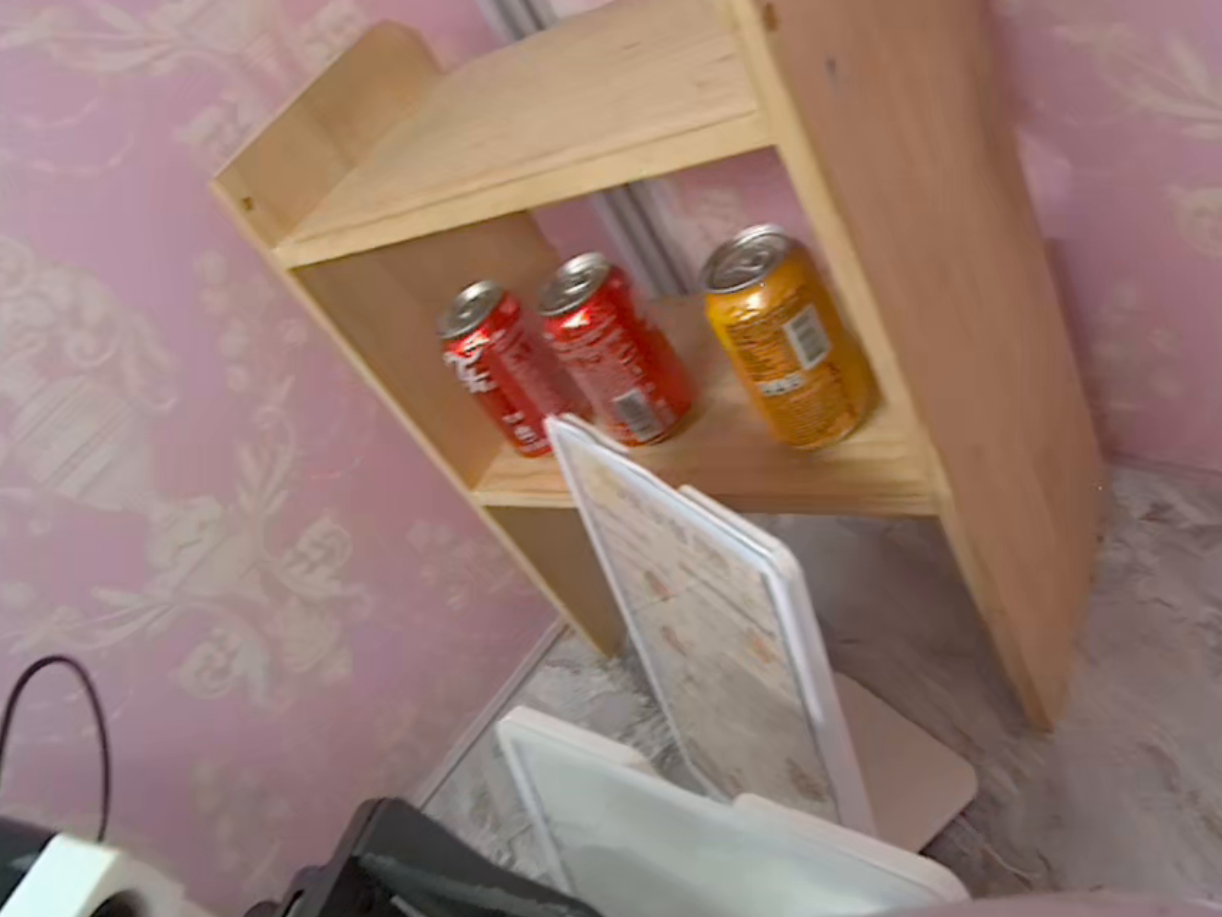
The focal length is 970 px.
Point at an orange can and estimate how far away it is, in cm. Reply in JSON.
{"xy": [781, 329], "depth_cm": 51.4}
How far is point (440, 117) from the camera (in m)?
0.631
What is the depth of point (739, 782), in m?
0.639
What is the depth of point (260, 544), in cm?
81.4
